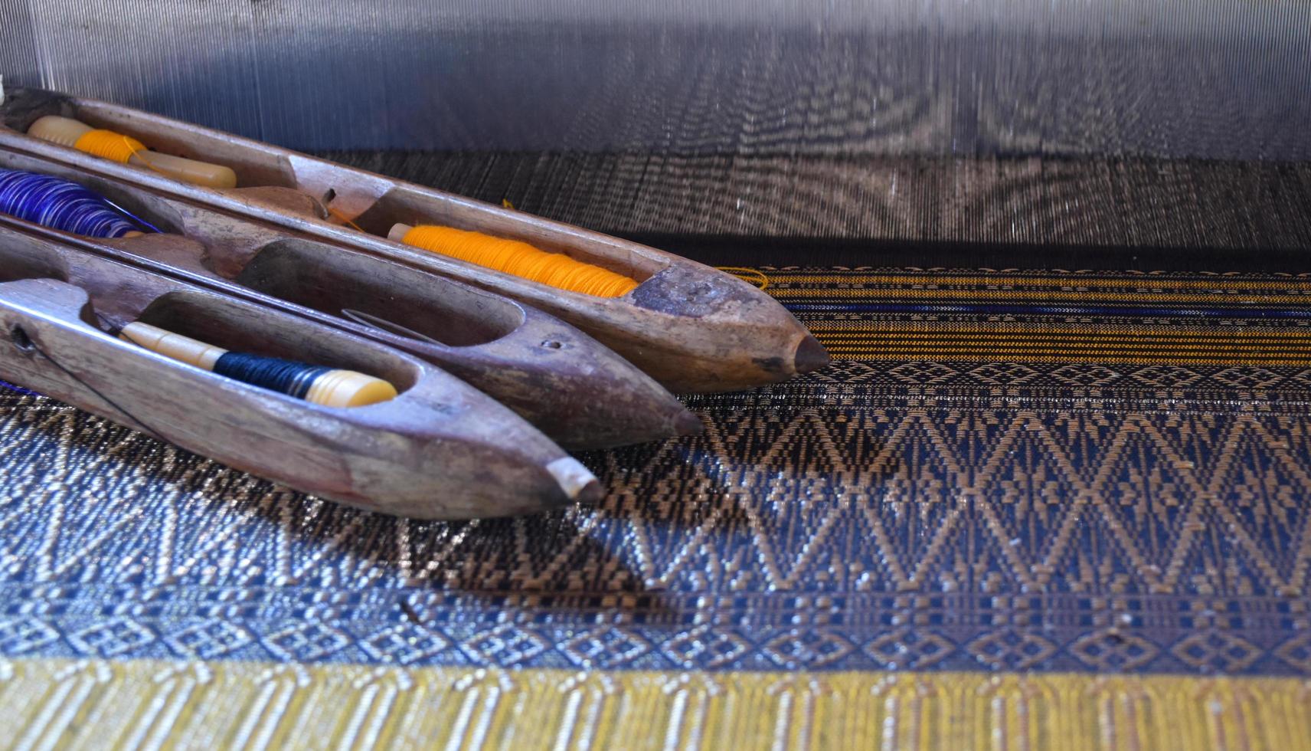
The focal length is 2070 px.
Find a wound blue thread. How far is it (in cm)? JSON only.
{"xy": [269, 372], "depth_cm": 54.5}
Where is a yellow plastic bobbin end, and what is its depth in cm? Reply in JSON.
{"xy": [349, 390], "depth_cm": 53.1}
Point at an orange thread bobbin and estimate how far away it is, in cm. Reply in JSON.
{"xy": [515, 259], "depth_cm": 62.0}
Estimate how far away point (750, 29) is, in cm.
80.5
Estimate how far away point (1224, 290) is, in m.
0.682
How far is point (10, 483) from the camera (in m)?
0.581
